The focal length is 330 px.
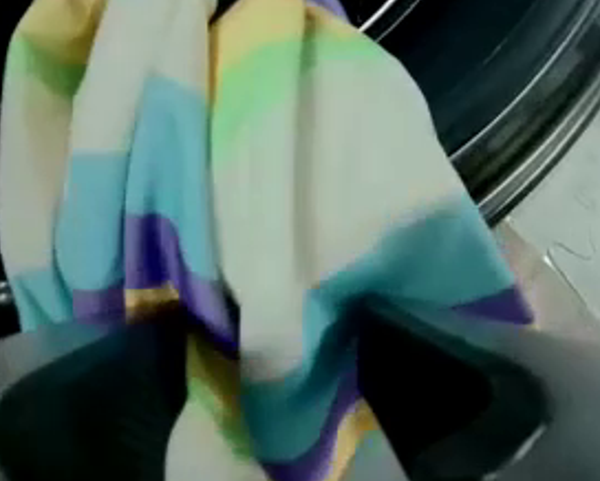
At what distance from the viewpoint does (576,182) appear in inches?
54.52

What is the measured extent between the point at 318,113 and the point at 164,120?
0.130 feet

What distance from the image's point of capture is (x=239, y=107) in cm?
7.6

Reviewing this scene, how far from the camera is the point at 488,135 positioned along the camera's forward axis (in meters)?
0.144

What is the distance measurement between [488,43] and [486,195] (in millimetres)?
92

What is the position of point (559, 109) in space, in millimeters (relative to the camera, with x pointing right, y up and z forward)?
(143, 62, 147)

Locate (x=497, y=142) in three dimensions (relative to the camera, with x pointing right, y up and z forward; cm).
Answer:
(10.0, 4.4, 15.0)

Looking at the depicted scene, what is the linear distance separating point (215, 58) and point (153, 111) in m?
0.022

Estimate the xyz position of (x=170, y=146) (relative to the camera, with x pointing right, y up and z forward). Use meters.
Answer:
(-0.031, 0.021, 0.073)

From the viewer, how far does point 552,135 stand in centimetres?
16.0

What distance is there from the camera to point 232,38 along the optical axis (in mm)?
75

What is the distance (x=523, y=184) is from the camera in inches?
6.95

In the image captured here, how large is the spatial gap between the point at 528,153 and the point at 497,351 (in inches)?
6.23

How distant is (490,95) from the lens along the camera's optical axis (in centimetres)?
12.6

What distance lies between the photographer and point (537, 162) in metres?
0.169

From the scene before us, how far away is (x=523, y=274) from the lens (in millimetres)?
563
